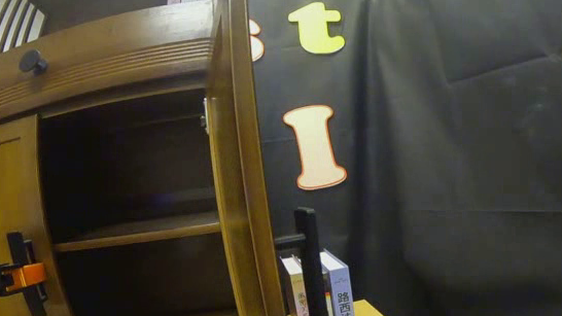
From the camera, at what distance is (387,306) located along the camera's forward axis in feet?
3.647

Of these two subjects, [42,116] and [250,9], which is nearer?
[42,116]

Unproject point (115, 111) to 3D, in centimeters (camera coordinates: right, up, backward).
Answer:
(-28.1, 9.9, -51.0)

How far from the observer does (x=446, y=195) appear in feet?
2.620

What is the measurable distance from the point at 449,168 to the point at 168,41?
0.735 m

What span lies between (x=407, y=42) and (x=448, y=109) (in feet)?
1.132

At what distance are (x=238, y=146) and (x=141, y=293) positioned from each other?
768mm

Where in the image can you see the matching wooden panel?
(246, 243)

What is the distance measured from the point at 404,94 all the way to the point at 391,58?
0.184 meters

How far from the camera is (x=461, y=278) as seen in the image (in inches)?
27.47

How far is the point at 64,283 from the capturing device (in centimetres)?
38.3

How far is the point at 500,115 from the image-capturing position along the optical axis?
2.059 feet

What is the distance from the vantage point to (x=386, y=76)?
1115 mm

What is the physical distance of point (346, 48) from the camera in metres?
1.259

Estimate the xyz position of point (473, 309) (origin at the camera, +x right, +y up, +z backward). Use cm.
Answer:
(48.7, -42.0, -64.5)

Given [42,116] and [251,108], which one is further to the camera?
[42,116]

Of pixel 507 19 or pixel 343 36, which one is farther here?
pixel 343 36

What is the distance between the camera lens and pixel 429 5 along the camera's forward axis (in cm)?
86.0
